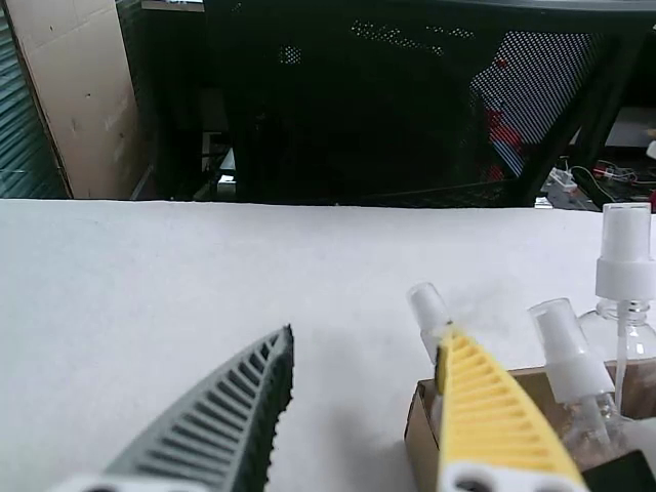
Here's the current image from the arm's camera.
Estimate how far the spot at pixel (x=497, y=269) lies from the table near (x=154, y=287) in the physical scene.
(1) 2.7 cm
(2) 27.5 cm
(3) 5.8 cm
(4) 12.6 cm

2

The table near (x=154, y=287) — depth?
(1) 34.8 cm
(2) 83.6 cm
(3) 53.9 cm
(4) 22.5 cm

1

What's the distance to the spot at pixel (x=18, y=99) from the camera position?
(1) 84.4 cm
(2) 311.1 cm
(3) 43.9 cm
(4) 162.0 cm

1

